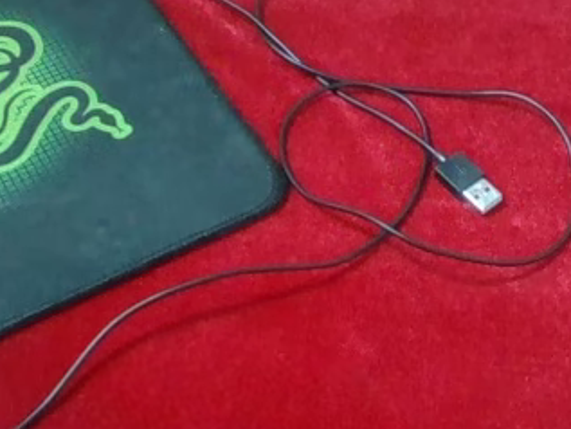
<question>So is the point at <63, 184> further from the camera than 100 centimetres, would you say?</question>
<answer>nope</answer>
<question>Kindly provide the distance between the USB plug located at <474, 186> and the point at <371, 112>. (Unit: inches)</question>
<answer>2.6 inches</answer>
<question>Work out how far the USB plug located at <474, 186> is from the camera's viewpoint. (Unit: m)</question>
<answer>0.457 metres</answer>
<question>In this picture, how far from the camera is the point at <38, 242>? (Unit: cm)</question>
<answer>45.7 centimetres</answer>
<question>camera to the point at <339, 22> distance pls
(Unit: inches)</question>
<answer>21.2 inches</answer>
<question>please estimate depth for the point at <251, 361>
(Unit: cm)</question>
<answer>41.6 centimetres</answer>
